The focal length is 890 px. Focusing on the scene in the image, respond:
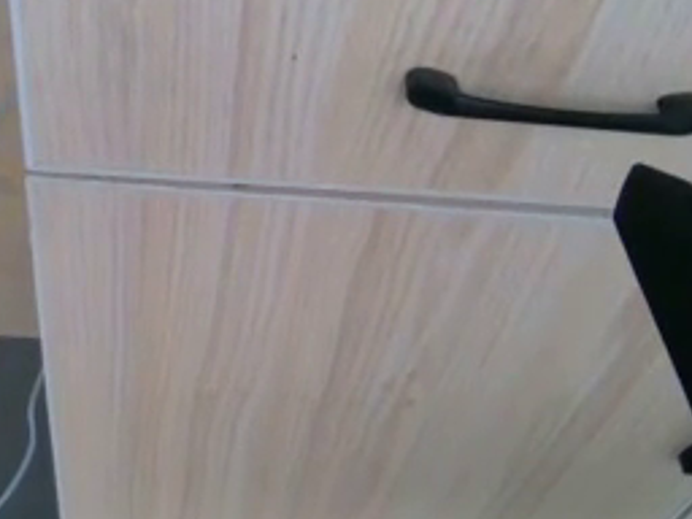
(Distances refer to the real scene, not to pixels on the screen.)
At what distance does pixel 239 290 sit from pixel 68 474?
0.741ft

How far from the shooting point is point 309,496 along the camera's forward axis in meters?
0.623

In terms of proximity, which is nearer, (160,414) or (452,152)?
(452,152)

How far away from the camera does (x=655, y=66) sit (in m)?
0.366

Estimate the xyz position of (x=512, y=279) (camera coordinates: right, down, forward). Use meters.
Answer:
(0.080, 0.010, 0.460)

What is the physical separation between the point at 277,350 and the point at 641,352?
19.5cm

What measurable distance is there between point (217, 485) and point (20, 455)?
671 mm

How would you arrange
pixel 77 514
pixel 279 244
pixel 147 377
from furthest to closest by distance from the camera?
pixel 77 514 → pixel 147 377 → pixel 279 244

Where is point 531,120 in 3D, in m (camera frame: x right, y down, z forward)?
(0.070, -0.053, 0.360)

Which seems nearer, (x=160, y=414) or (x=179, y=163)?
(x=179, y=163)

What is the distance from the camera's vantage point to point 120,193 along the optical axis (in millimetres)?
393

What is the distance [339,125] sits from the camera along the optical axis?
0.375 meters

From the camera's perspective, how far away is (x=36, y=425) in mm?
1199

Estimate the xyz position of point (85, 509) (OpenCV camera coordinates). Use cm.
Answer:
(-18.3, 17.7, 62.4)

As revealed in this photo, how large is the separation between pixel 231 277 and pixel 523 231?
0.455 ft

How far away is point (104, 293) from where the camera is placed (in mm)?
445

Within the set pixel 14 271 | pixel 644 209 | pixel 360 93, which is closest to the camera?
pixel 644 209

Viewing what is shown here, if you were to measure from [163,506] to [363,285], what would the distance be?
270 millimetres

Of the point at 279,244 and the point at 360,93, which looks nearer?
the point at 360,93

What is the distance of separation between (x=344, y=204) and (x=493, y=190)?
6.5 cm

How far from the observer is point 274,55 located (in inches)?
13.57

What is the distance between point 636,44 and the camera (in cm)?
35.7

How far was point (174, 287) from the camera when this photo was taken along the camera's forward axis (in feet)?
1.462
